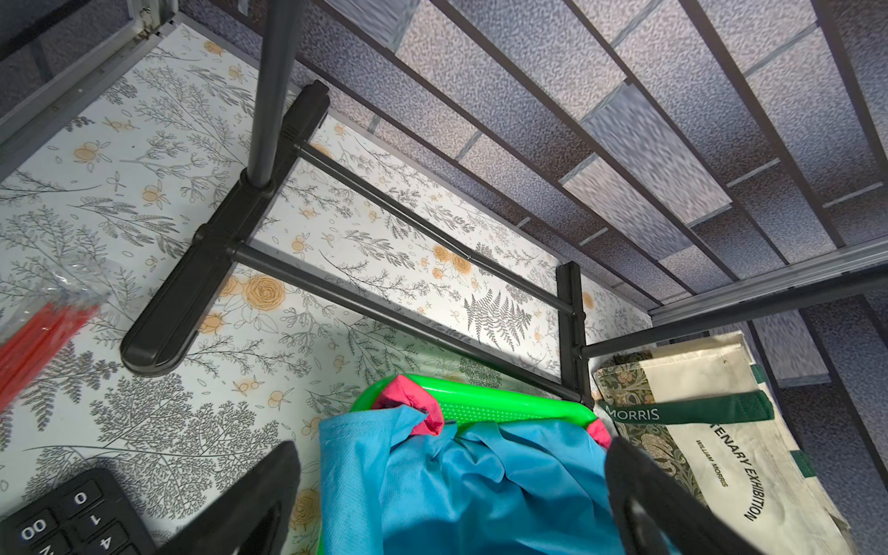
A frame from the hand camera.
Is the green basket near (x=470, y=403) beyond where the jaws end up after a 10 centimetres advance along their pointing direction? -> yes
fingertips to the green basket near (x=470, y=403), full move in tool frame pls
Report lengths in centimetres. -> 2.4 centimetres right, then 18.5 centimetres down, then 18.5 centimetres forward
